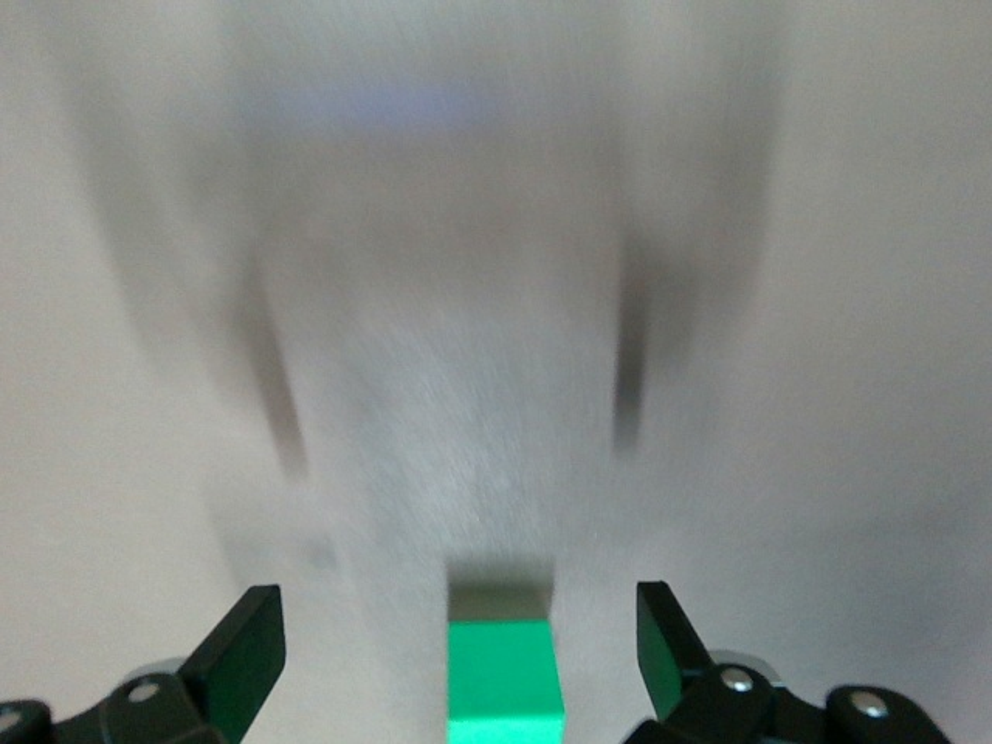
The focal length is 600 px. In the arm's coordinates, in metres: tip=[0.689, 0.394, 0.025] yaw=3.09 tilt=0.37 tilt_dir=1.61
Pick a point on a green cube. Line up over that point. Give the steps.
Green cube: pixel (504, 690)
Spot straight below the gripper: (461, 522)
Gap right in the image ≈ 0.012 m
Gap up in the image ≈ -0.045 m
Image right, in the arm's axes = (cos(yaw), sin(yaw)) = (cos(3.09), sin(3.09)) = (-0.999, 0.052)
Image up, in the arm's axes = (-sin(yaw), cos(yaw)) = (-0.052, -0.999)
Move = gap right · image right + gap up · image up = 0.012 · (-0.999, 0.052) + (-0.045) · (-0.052, -0.999) = (-0.010, 0.046) m
Goal = tip + move = (0.689, 0.394) + (-0.010, 0.046) = (0.679, 0.440) m
Distance to move = √((-0.010)² + 0.046²) = 0.047 m
Already lined up (within 0.02 m)? 0.047 ≥ 0.02, so no
